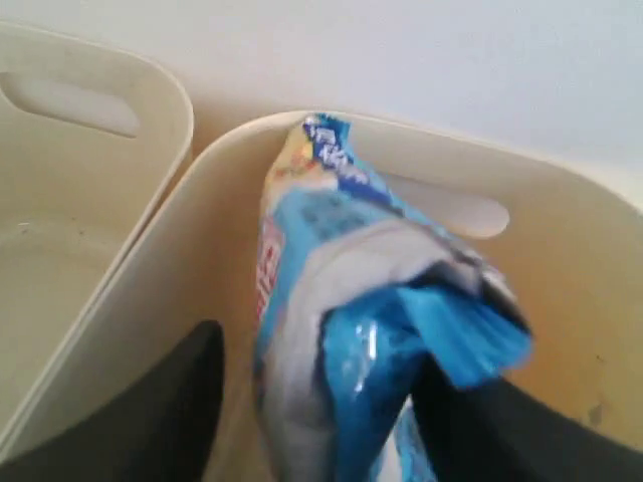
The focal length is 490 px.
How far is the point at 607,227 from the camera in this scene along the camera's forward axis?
0.187 m

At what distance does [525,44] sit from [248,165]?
0.108 metres

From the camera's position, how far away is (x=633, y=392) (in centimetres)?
17.1

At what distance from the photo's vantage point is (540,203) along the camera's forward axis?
0.200m

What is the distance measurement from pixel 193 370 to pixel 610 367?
0.516 feet

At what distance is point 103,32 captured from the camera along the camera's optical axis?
22.2cm

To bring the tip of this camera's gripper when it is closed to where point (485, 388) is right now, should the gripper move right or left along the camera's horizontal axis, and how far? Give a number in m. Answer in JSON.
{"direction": "right", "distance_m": 0.028}

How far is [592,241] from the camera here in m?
0.191

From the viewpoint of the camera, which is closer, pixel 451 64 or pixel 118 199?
pixel 451 64

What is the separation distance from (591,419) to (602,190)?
0.085 metres

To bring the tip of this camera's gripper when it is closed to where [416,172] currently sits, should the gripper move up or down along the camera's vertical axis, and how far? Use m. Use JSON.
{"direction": "up", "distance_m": 0.053}

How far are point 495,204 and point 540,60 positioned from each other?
0.065 meters

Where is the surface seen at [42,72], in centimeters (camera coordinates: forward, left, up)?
(24.7, 13.7, 7.3)

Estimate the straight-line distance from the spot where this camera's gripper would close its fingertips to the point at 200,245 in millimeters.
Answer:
87

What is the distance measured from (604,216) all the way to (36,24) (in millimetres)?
257

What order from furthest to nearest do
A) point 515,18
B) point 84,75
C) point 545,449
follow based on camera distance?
point 84,75 → point 515,18 → point 545,449

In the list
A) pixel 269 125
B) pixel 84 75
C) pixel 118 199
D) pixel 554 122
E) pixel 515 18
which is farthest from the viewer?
pixel 118 199

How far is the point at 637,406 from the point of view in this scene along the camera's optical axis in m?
0.167

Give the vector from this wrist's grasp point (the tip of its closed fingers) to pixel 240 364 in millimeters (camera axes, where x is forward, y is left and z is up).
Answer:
(147, 42, -45)

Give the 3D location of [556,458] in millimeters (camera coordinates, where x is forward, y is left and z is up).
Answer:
(62, -29, -30)

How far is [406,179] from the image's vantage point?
21.8 cm

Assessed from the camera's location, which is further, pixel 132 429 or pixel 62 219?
pixel 62 219

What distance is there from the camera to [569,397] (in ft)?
0.643

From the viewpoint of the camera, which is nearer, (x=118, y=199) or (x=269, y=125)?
(x=269, y=125)

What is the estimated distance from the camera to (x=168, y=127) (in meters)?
0.227

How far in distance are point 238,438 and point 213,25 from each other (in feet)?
0.641

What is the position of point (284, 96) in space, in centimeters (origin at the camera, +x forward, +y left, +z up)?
(21.6, 1.5, 5.4)
